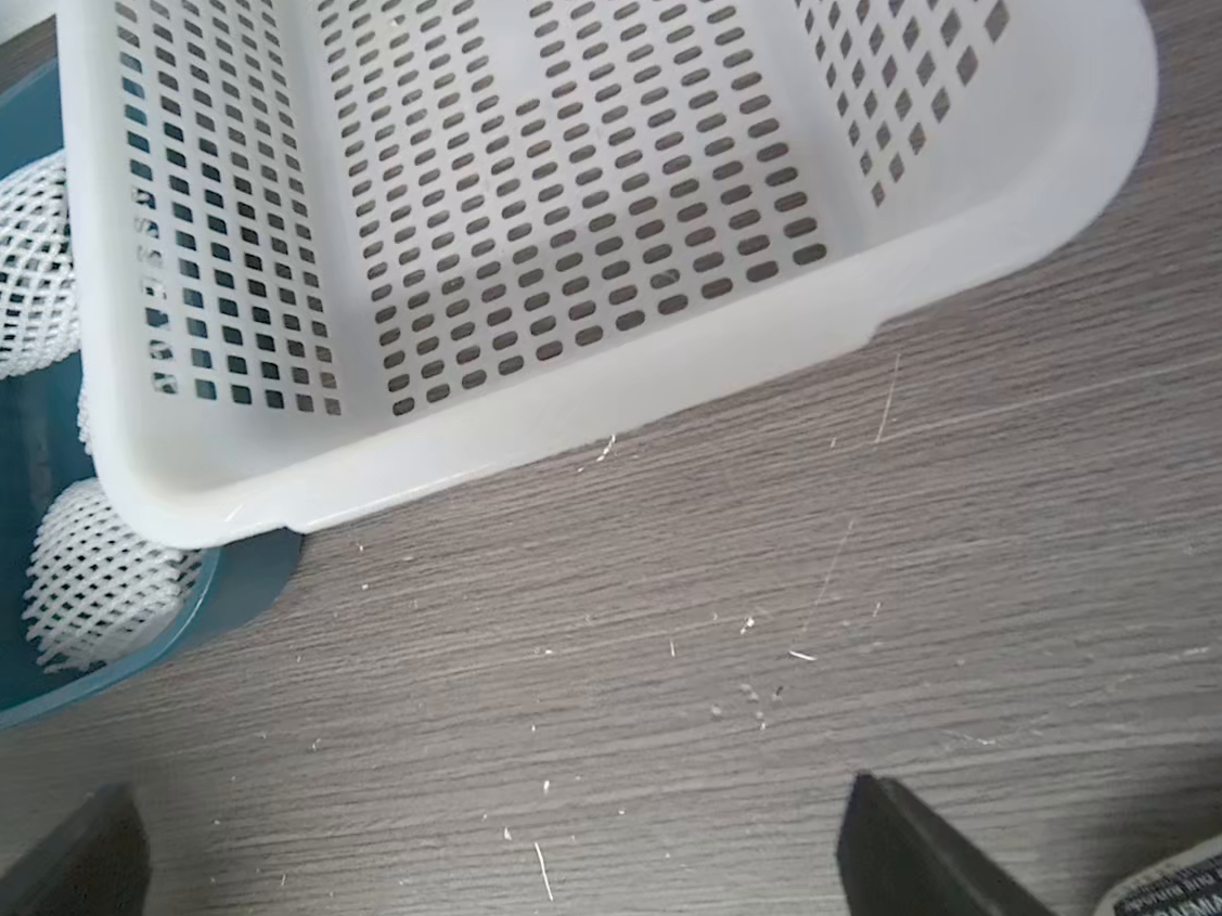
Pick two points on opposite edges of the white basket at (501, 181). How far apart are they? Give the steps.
Real size ≈ 27.9 cm
Edge pixels: (68, 146), (1155, 92)
Size in the image = √((1155 − 68)² + (146 − 92)²) = 1088 px
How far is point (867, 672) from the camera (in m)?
0.222
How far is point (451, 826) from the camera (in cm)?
26.2
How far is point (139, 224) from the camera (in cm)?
23.8
